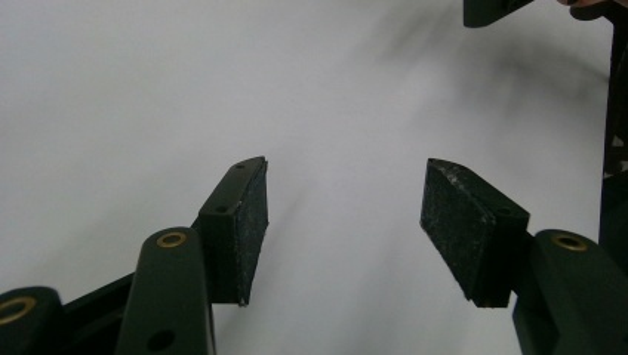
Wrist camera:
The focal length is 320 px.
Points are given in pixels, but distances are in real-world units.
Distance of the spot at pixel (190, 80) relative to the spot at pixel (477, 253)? Around 165 mm.
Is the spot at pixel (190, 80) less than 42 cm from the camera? yes
